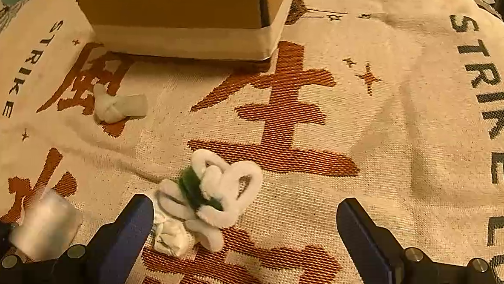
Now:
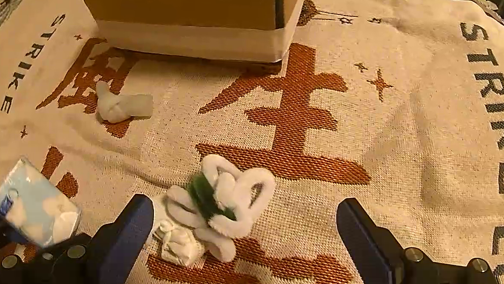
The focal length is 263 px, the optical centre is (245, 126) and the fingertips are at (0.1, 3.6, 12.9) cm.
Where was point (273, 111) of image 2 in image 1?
[262, 107]
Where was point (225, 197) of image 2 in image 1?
[211, 188]
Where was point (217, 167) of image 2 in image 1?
[206, 161]
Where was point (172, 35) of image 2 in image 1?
[167, 38]
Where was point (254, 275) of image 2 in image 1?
[243, 265]
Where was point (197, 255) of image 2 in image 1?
[187, 246]
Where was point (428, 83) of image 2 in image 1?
[418, 76]
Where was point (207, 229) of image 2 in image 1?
[196, 220]
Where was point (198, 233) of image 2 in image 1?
[189, 224]
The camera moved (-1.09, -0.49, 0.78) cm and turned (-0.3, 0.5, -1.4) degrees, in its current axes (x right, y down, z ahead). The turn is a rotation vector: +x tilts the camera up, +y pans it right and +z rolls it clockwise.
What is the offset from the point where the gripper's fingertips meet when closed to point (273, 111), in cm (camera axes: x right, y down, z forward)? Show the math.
Match in image 1: (262, 107)
Lens distortion: small
With the camera's turn undone = (262, 107) rotated by (0.3, -0.5, 1.4) degrees = (260, 106)
Parallax in x = 260 - 273 = -13 px
Pixels from centre = 260 - 245 = 15 px
Depth = (focal length * move right - pixels from centre * move ahead) / parallax = (263 * (-1.09) - 15 * 0.78) / (-13) = (-286.67 - 11.7) / (-13) = -298.37 / (-13) = 23.0 cm
Right of the camera = (x - centre x) * depth / focal length = (273 - 245) * 23.0 / 263 = 2.4 cm
Down from the camera = (y - centre y) * depth / focal length = (111 - 126) * 23.0 / 263 = -1.3 cm
From the fingertips = (right, down, depth) - fingertips = (2.4, -1.3, 23.0) - (0.1, 3.6, 12.9) = (2.3, -4.9, 10.1) cm
Between the fingers? no
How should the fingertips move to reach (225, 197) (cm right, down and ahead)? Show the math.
Match in image 1: (211, 188)
Lens distortion: small
With the camera's turn undone = (211, 188) rotated by (0.3, -0.5, 1.4) degrees = (207, 186)
Parallax in x = 207 - 225 = -18 px
Pixels from centre = 207 - 245 = -38 px
Depth = (focal length * move right - pixels from centre * move ahead) / parallax = (263 * (-1.09) - (-38) * 0.78) / (-18) = (-286.67 - (-29.64)) / (-18) = -257.03 / (-18) = 14.3 cm
Right of the camera = (x - centre x) * depth / focal length = (225 - 245) * 14.3 / 263 = -1.1 cm
Down from the camera = (y - centre y) * depth / focal length = (197 - 126) * 14.3 / 263 = 3.9 cm
From the fingertips = (right, down, depth) - fingertips = (-1.1, 3.9, 14.3) - (0.1, 3.6, 12.9) = (-1.2, 0.3, 1.4) cm
Between the fingers? maybe
